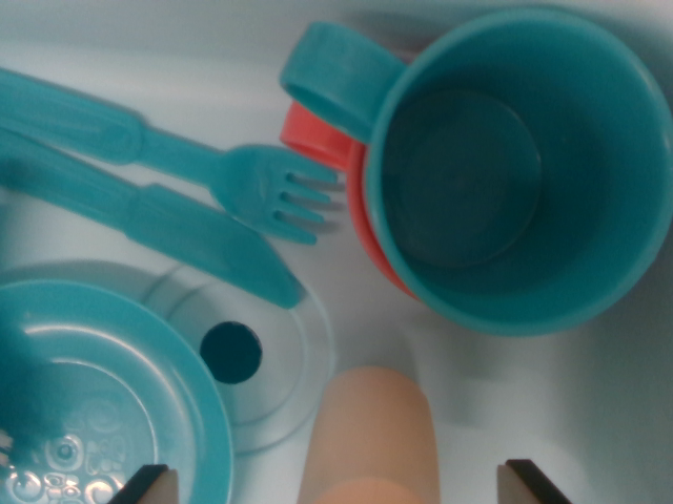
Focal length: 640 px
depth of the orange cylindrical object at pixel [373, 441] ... 0.125 m
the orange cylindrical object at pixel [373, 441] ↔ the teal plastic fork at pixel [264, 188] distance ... 0.081 m
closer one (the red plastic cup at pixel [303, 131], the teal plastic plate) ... the red plastic cup
